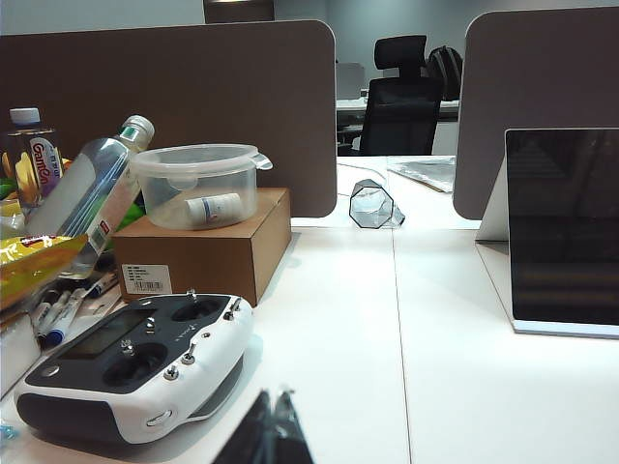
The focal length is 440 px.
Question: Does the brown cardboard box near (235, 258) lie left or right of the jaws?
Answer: Left.

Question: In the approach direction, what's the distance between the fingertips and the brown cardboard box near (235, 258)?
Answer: 37.6 centimetres.

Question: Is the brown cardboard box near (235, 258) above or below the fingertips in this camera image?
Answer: Above.

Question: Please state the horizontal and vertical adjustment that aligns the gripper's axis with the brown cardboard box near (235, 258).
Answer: 9.2 centimetres to the left and 20.0 centimetres down.

